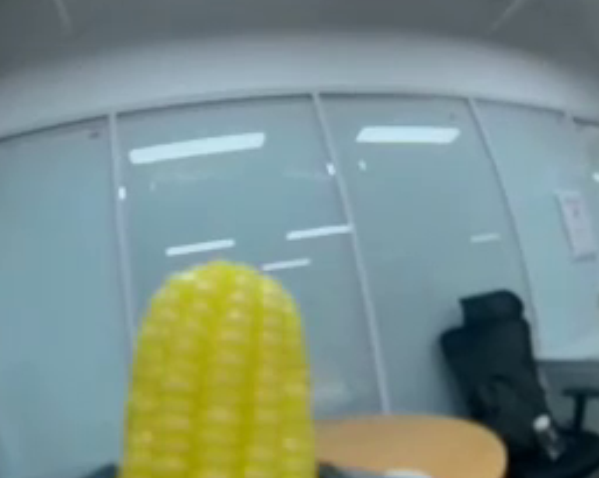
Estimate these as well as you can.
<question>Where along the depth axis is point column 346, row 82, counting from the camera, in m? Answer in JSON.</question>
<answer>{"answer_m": 2.025}</answer>
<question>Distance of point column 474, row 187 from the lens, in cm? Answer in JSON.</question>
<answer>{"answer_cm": 202.8}</answer>
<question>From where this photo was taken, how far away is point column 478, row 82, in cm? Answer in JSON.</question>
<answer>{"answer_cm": 234.3}</answer>
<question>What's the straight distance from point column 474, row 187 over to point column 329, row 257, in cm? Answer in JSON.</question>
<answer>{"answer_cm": 101.0}</answer>
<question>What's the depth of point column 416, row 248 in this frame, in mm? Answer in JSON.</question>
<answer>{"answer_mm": 1804}</answer>
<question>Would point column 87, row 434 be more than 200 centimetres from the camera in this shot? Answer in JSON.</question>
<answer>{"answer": false}</answer>
